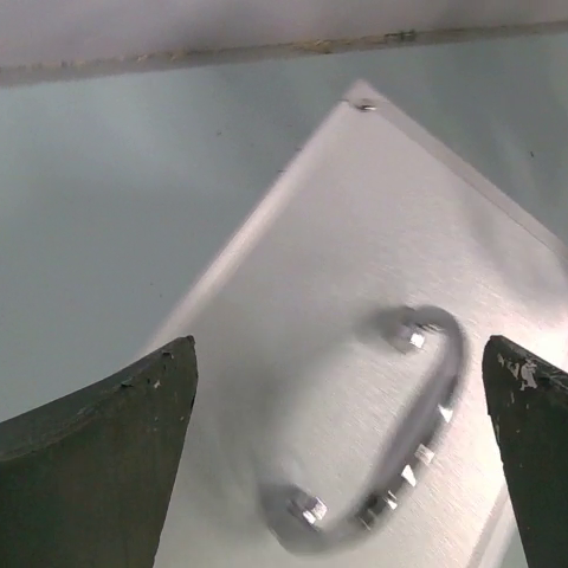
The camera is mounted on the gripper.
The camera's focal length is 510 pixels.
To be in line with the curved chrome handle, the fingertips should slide 1.6 centimeters to the left.
